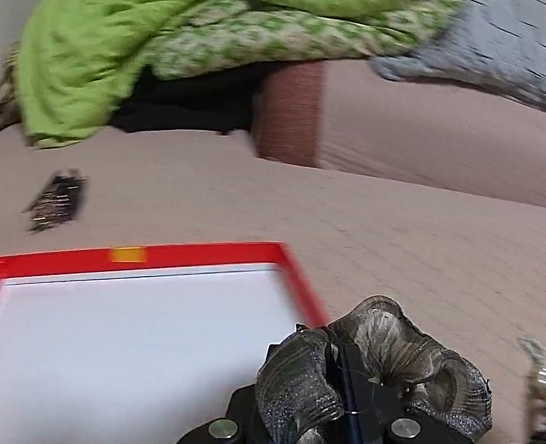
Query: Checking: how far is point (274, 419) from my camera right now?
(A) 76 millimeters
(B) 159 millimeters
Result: (A)
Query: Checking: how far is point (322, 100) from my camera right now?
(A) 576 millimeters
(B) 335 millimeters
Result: (A)
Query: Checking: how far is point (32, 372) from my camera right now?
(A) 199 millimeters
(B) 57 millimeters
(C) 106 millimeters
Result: (A)
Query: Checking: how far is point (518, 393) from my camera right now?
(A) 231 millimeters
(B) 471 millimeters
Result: (A)
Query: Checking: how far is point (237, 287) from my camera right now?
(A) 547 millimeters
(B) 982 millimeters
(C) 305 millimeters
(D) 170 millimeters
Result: (C)
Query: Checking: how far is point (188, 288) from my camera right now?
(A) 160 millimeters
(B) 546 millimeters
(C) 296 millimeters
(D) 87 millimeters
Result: (C)
